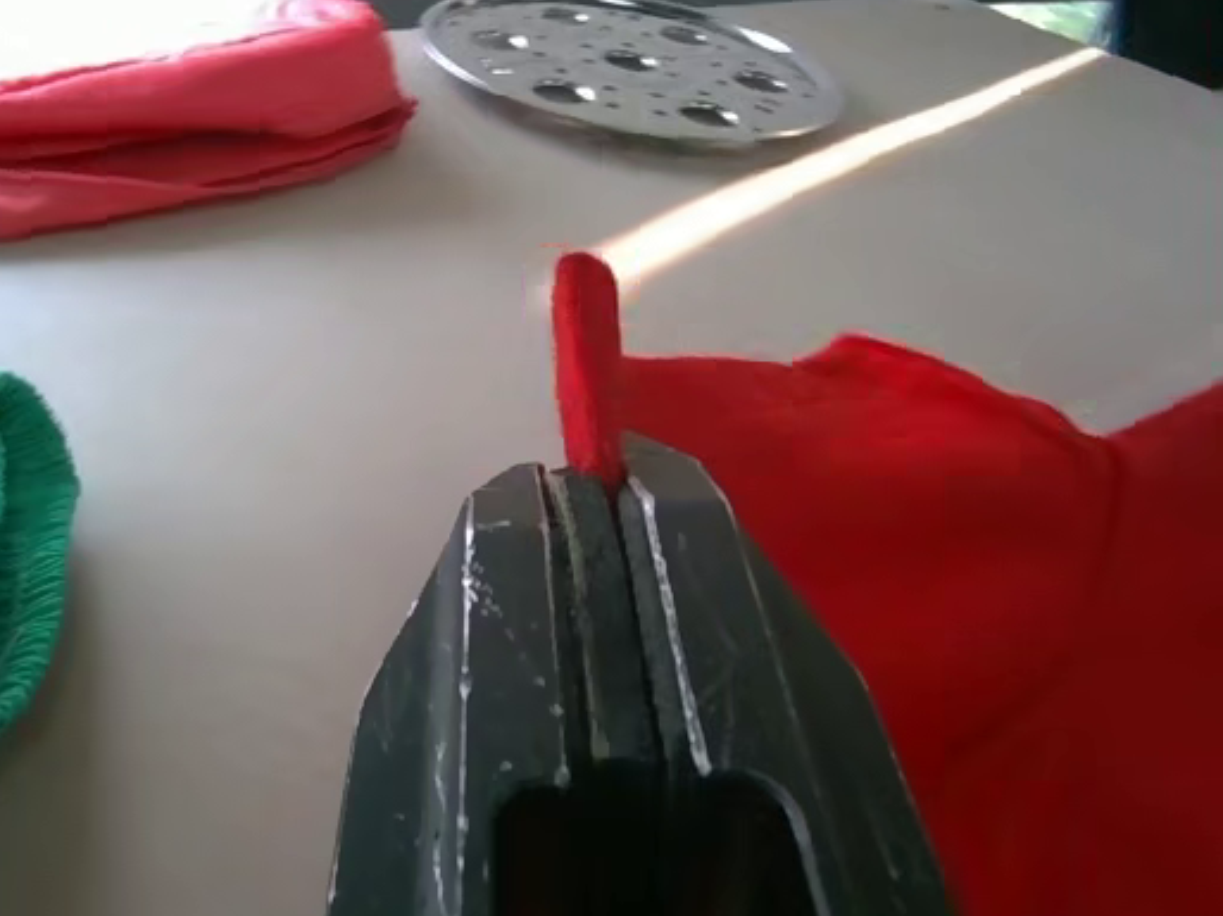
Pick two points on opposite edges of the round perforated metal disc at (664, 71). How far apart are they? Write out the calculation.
Physical span ≈ 20.8 cm
Endpoints: (422, 23), (842, 107)
Apparent span = √((842 − 422)² + (107 − 23)²) = 428 px
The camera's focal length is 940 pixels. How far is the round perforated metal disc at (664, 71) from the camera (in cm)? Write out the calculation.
Depth = focal length × physical span / apparent span = 940 × 20.8 / 428 = 45.7 cm
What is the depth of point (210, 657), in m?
0.17
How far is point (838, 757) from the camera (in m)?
0.06
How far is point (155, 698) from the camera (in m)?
0.17
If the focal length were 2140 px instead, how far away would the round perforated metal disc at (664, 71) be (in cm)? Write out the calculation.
Depth = focal length × physical span / apparent span = 2140 × 20.8 / 428 = 104.0 cm
